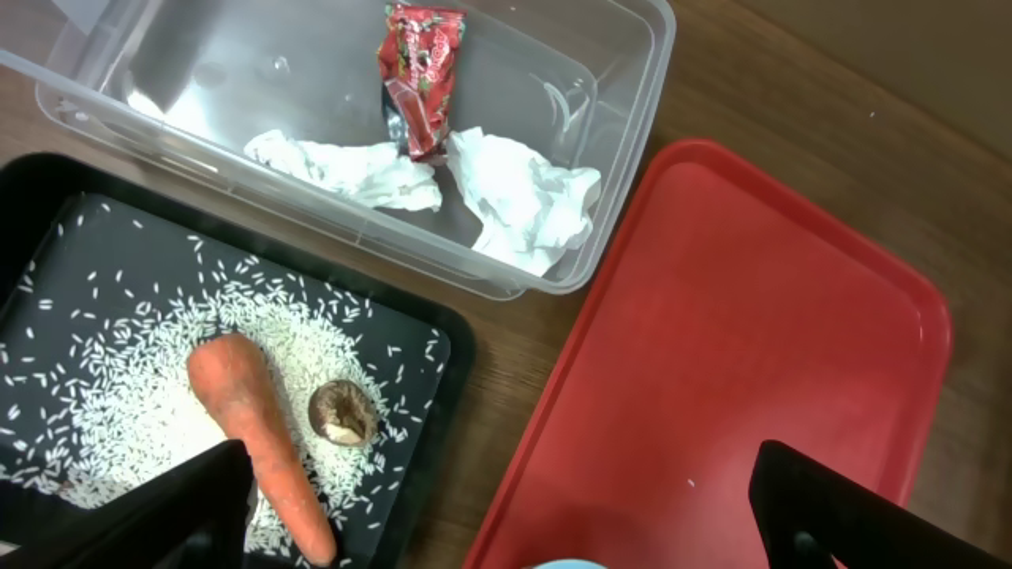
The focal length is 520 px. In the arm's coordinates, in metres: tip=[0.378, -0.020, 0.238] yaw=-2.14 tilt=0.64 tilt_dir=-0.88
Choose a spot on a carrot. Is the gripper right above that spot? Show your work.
Carrot: at (261, 444)
Going straight down, the gripper lands at: (421, 391)
Gap right in the picture ≈ -0.088 m
Gap up in the picture ≈ -0.027 m
Picture right, in the arm's axes = (cos(yaw), sin(yaw)) = (cos(-2.14), sin(-2.14)) = (-0.539, -0.842)
Picture up, in the arm's axes = (-sin(yaw), cos(yaw)) = (0.842, -0.539)
Move = gap right × picture right + gap up × picture up = -0.088 × (-0.539, -0.842) + (-0.027) × (0.842, -0.539) = (0.025, 0.089) m
Goal = tip + move = (0.378, -0.020) + (0.025, 0.089) = (0.403, 0.069) m
Length of the move = √(0.025² + 0.089²) = 0.092 m
Lined up (within 0.02 m)? 0.092 ≥ 0.02, so no
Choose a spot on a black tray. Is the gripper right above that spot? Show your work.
Black tray: at (456, 351)
Going straight down, the gripper lands at: (421, 391)
Gap right in the picture ≈ 0.022 m
Gap up in the picture ≈ 0.026 m
Picture right, in the arm's axes = (cos(yaw), sin(yaw)) = (cos(-2.14), sin(-2.14)) = (-0.539, -0.842)
Picture up, in the arm's axes = (-sin(yaw), cos(yaw)) = (0.842, -0.539)
Move = gap right × picture right + gap up × picture up = 0.022 × (-0.539, -0.842) + 0.026 × (0.842, -0.539) = (0.010, -0.033) m
Goal = tip + move = (0.378, -0.020) + (0.010, -0.033) = (0.388, -0.053) m
Length of the move = √(0.010² + (-0.033)²) = 0.034 m
Lined up (within 0.02 m)? 0.034 ≥ 0.02, so no
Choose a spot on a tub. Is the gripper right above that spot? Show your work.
Tub: at (633, 127)
Going straight down, the gripper lands at: (421, 391)
Gap right in the picture ≈ 0.105 m
Gap up in the picture ≈ 0.149 m
Picture right, in the arm's axes = (cos(yaw), sin(yaw)) = (cos(-2.14), sin(-2.14)) = (-0.539, -0.842)
Picture up, in the arm's axes = (-sin(yaw), cos(yaw)) = (0.842, -0.539)
Move = gap right × picture right + gap up × picture up = 0.105 × (-0.539, -0.842) + 0.149 × (0.842, -0.539) = (0.069, -0.169) m
Goal = tip + move = (0.378, -0.020) + (0.069, -0.169) = (0.447, -0.189) m
Length of the move = √(0.069² + (-0.169)²) = 0.183 m
Lined up (within 0.02 m)? 0.183 ≥ 0.02, so no
